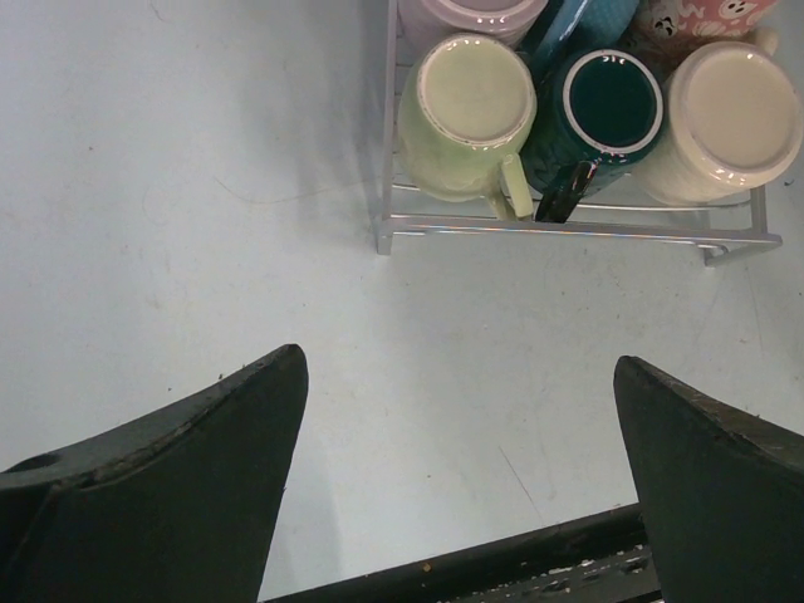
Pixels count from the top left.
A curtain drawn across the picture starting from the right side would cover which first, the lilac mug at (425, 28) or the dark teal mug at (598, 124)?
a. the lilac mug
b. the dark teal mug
b
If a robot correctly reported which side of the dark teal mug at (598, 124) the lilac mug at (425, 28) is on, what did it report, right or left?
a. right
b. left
b
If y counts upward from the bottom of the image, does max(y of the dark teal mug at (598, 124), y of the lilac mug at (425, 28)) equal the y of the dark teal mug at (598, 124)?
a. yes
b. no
b
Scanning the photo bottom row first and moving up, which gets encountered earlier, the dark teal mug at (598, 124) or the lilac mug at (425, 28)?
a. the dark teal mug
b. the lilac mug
a
